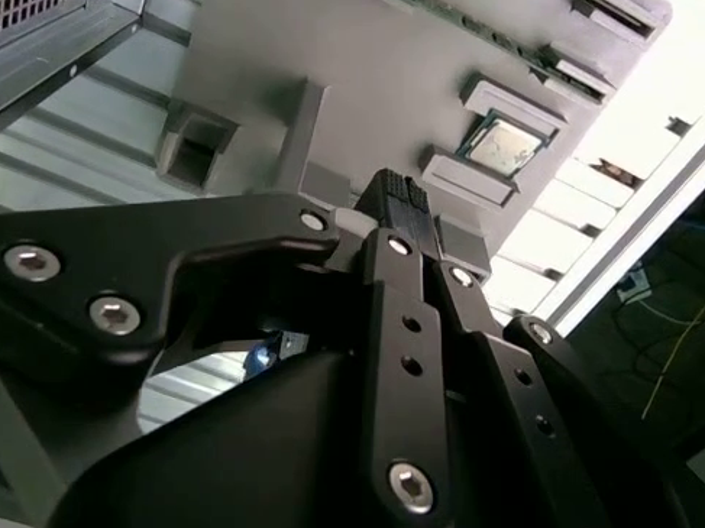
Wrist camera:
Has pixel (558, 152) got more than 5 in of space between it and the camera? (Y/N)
Y.
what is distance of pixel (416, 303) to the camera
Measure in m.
0.103 m.
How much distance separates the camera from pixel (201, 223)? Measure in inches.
3.8 in.
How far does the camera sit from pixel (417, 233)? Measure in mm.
143 mm.
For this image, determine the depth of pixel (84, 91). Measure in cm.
32.2 cm.
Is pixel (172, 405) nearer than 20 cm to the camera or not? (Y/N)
N.
